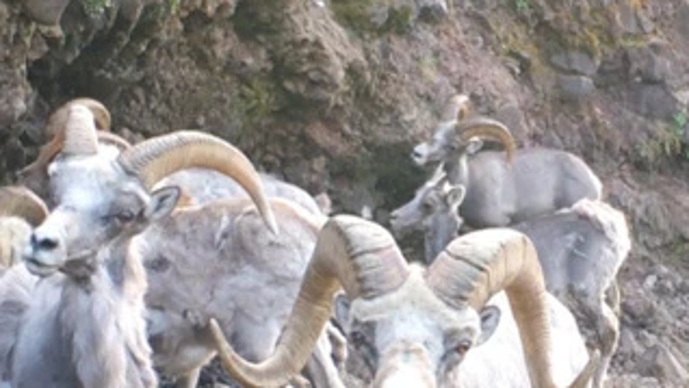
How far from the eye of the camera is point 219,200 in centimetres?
1230

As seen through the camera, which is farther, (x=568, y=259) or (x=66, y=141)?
(x=568, y=259)

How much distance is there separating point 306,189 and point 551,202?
2119 millimetres

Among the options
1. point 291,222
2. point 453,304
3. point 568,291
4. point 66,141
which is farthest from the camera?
point 568,291

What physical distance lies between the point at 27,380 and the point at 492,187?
7363 mm

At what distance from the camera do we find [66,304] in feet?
30.9

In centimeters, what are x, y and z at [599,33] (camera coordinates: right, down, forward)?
(242, -153, 1910)

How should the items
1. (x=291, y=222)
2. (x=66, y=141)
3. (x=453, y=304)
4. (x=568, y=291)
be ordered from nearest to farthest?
(x=453, y=304) < (x=66, y=141) < (x=291, y=222) < (x=568, y=291)

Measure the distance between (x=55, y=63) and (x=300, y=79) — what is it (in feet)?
9.11

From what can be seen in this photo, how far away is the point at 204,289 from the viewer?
11751mm

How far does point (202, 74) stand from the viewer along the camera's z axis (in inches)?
561

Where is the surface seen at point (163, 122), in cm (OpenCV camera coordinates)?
(-124, -49, 1409)

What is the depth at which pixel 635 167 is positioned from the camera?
18891mm

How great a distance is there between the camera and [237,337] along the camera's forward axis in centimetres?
1171

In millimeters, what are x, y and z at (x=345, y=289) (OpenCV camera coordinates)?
(5, 395, 8383)

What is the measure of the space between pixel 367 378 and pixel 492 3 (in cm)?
601

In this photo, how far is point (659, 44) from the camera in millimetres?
19393

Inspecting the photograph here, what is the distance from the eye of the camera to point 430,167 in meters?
16.0

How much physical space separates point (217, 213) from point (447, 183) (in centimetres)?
390

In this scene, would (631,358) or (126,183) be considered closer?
(126,183)

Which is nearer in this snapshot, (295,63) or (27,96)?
(27,96)

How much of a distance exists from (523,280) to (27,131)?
5093 millimetres

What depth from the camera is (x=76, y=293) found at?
9.38 metres
